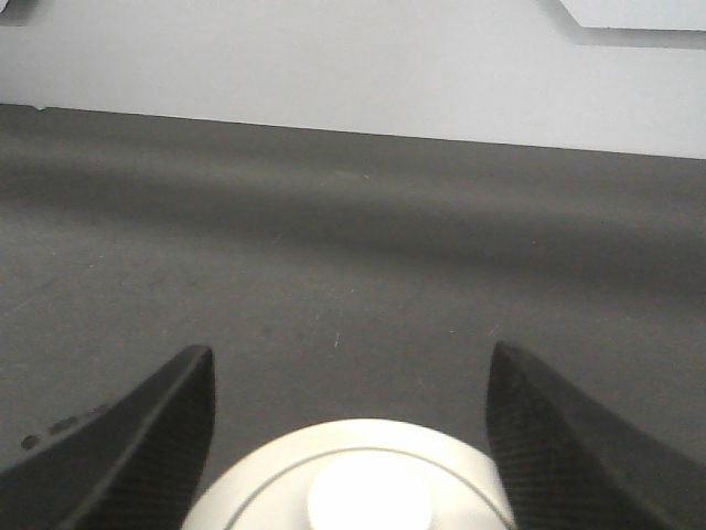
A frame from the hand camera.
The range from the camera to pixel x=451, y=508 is 11.7 centimeters.
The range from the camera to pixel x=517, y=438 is 10.1 centimeters.
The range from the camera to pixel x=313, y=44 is 65.6 centimeters.
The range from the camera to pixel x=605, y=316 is 32.8 centimeters.
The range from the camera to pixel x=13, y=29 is 76.9 centimeters.
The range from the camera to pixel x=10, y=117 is 75.6 centimeters.
